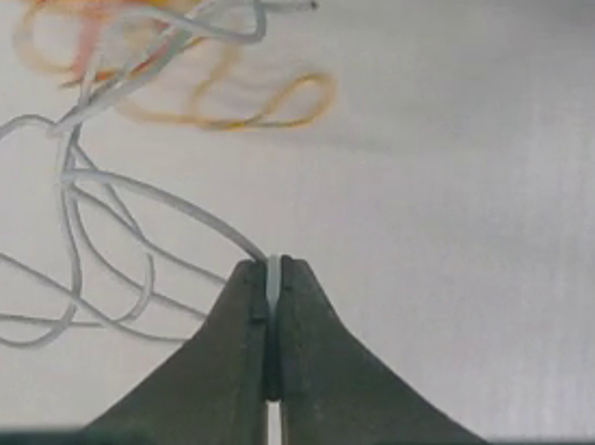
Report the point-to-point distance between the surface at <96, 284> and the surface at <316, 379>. approximately 9 in
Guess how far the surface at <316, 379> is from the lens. approximately 4 in
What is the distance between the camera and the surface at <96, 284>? approximately 12 in
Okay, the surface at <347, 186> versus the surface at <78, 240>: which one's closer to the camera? the surface at <347, 186>
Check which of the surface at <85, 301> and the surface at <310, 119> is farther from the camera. the surface at <85, 301>
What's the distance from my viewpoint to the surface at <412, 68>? approximately 9 in
